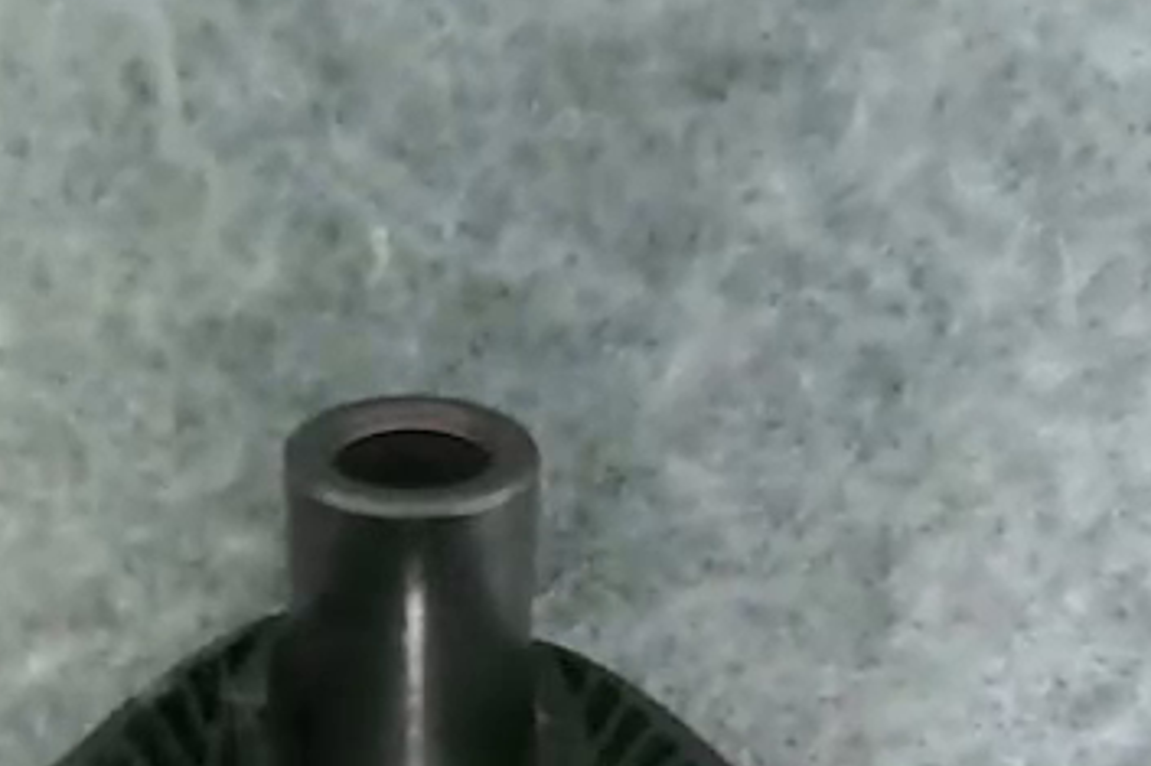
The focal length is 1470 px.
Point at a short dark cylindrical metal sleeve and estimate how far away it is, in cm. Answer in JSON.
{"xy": [415, 493], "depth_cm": 10.6}
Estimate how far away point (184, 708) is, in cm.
11.5
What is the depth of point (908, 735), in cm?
13.8
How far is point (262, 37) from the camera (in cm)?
12.8
